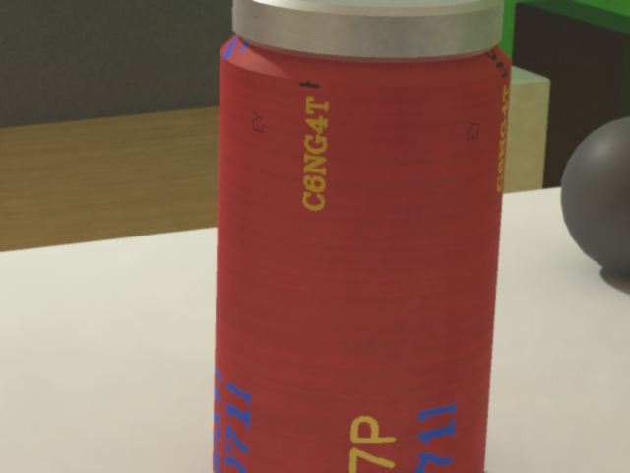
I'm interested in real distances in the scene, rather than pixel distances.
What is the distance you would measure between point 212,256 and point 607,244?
0.166 meters

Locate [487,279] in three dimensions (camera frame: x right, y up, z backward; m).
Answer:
(0.049, -0.012, -0.510)

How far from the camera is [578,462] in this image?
1.873 feet

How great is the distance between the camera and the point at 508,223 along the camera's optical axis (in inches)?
32.54

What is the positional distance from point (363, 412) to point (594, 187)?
10.26 inches

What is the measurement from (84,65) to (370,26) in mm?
3812

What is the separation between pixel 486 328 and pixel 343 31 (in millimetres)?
101

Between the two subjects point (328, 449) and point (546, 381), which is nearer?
point (328, 449)

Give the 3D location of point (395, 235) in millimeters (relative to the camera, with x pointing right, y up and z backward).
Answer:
(22, 0, -484)

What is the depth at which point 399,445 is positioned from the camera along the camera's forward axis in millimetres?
503

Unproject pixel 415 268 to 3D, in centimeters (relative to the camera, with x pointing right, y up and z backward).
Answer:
(2.7, -0.9, -48.8)

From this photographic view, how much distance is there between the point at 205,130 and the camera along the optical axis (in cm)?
420.3

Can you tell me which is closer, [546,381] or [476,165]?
[476,165]

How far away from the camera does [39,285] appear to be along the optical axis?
2.360ft

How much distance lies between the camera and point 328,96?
0.473 m

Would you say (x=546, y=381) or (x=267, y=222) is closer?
(x=267, y=222)

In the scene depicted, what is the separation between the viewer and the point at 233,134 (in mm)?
497

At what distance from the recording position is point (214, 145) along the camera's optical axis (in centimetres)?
407.2

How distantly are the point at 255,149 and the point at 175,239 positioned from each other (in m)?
0.299

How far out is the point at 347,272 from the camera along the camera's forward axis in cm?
48.6

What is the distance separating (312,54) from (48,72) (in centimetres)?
377.2
